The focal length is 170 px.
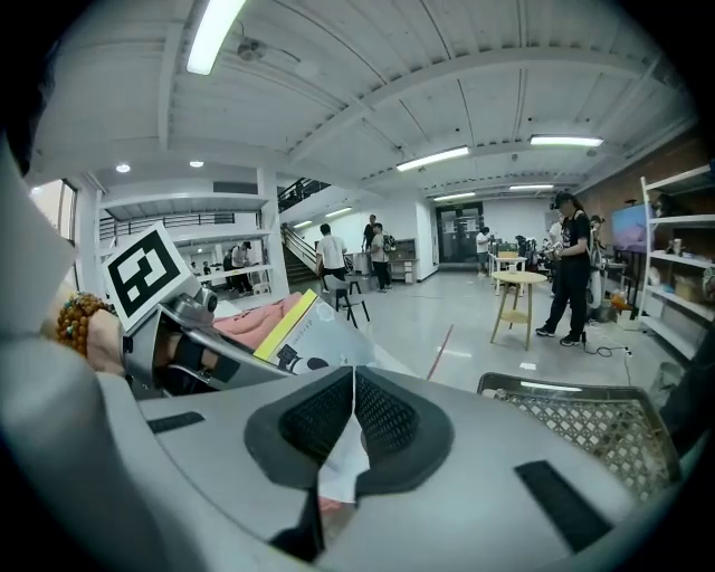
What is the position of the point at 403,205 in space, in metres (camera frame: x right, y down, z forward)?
(1.451, -2.336, 4.625)

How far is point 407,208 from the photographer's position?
4.593 m

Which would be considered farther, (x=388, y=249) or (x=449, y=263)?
(x=449, y=263)

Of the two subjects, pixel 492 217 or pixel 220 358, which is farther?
pixel 492 217

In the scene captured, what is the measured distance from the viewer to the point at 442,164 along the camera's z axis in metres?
3.133

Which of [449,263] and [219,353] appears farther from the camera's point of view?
[449,263]

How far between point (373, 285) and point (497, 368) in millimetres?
3632

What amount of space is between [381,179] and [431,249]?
3.087 m

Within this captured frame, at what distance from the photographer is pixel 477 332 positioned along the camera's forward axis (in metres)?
1.781

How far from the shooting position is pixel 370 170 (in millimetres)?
3517

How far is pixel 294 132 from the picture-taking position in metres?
1.923

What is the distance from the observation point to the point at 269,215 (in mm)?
2192

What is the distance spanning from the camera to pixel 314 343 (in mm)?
166

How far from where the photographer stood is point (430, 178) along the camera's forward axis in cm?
390.6

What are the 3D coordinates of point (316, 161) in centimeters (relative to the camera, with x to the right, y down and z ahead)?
(-75.3, -243.7, 288.7)

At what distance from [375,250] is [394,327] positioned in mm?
2311

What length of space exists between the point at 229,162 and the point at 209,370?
10.271ft
